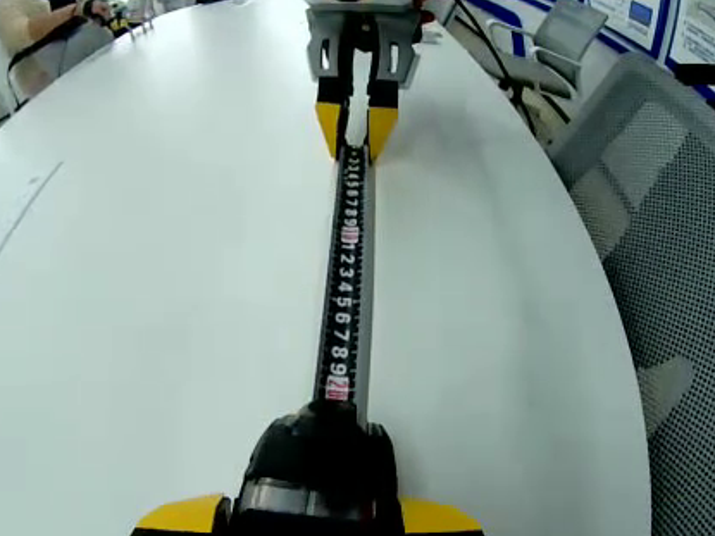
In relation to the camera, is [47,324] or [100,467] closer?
[100,467]

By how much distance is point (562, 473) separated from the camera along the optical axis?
15.3 cm

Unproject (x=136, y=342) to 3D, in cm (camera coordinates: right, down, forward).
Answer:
(-13.9, 4.3, 19.8)

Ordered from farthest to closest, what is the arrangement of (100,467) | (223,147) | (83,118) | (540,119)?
(540,119) > (83,118) > (223,147) > (100,467)

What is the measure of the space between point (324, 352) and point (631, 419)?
201 millimetres

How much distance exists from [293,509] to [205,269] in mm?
193

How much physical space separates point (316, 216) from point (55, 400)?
0.225 m

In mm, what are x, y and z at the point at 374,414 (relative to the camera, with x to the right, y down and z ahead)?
(10, 74, 176)

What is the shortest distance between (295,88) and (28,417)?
0.439m

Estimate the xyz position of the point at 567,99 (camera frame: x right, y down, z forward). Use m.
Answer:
(1.185, -0.999, 1.662)

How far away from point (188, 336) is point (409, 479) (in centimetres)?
15.0

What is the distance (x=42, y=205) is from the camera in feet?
1.000

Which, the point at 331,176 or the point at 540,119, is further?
the point at 540,119

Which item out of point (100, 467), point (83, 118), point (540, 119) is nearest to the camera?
point (100, 467)

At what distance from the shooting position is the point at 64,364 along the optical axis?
183mm

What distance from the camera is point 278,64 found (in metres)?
0.487

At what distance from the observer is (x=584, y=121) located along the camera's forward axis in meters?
0.286

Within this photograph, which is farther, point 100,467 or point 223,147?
point 223,147

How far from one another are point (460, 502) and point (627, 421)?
12.4 cm

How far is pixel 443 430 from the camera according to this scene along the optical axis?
0.170 meters

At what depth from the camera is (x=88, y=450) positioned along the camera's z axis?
0.492 ft

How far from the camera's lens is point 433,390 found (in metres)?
0.184

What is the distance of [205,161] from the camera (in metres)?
0.317
